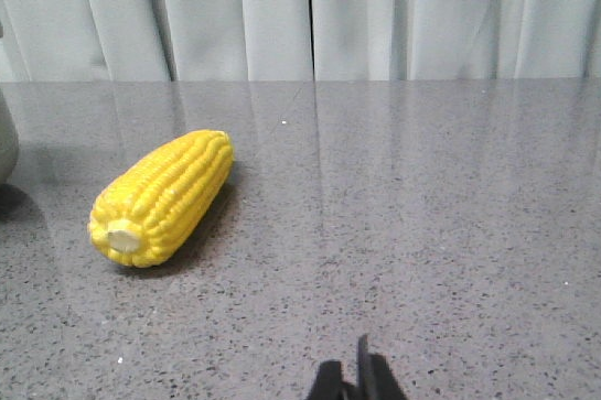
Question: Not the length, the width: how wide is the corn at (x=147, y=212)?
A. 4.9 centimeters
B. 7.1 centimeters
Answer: A

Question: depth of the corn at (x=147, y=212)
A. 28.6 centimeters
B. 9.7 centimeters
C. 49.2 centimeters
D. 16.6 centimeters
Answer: A

